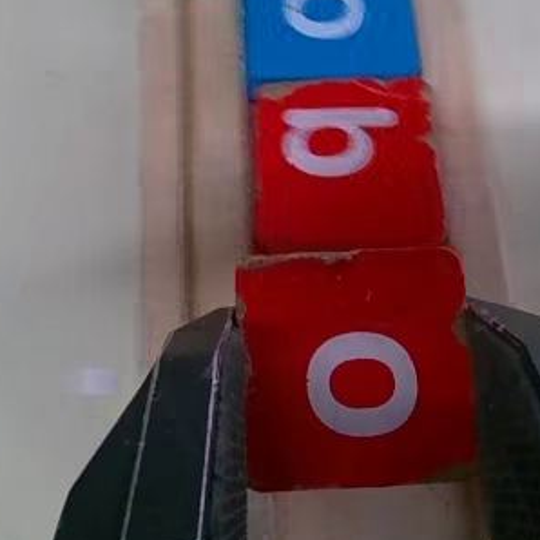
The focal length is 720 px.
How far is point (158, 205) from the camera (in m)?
0.119
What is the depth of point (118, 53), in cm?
13.0
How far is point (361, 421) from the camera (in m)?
0.093
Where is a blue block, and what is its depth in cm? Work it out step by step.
Location: (325, 2)
Opposite edges: (242, 18), (410, 2)
Size in the image = sqrt((410 - 242)**2 + (18 - 2)**2) = 169 px
Actual size ~ 3.0 cm
Depth = focal length * actual size / size in the image = 720 * 3.0 / 169 = 12.8 cm
